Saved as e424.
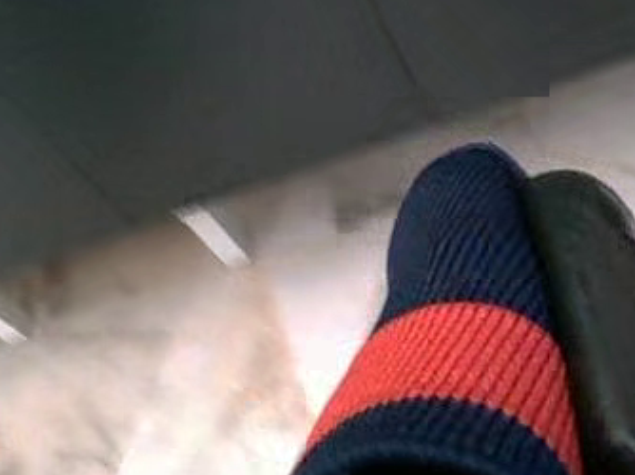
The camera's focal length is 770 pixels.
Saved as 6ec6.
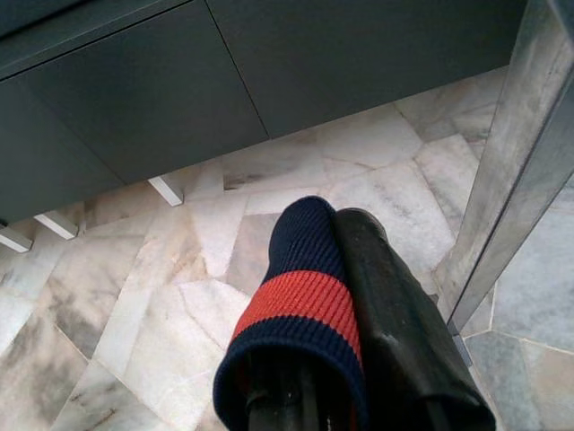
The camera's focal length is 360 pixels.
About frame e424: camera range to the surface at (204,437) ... 0.99 m
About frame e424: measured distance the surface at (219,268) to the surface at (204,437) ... 0.26 m
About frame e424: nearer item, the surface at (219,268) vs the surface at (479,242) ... The surface at (479,242)
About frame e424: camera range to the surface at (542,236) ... 0.07 m
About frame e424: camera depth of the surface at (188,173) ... 0.88 m
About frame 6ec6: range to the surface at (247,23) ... 0.61 m
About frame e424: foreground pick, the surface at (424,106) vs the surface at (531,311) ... The surface at (531,311)
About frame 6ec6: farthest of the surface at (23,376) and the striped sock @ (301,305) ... The surface at (23,376)
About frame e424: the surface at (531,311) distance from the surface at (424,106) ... 0.75 m
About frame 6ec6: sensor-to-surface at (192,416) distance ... 0.75 m
